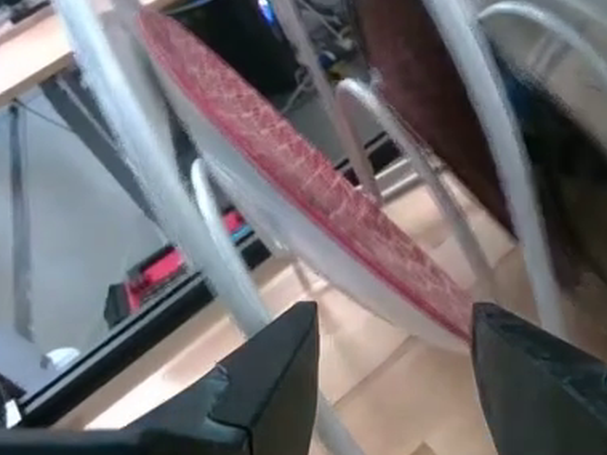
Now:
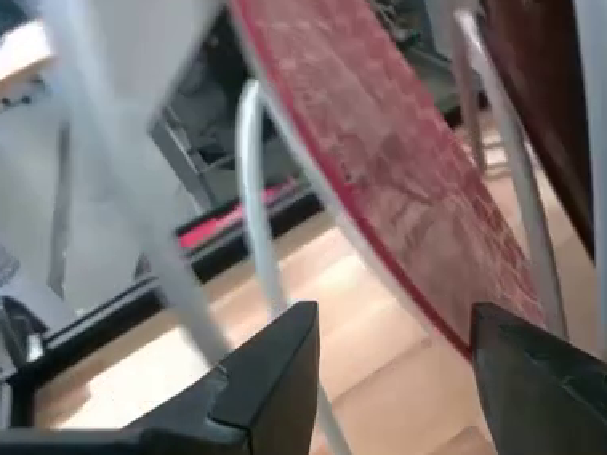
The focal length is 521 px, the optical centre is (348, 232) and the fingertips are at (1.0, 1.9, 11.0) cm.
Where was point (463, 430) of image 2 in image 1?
[416, 449]
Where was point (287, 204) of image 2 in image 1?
[245, 239]
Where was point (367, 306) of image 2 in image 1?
[335, 332]
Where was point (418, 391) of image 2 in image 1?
[375, 416]
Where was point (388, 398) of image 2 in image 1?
[353, 423]
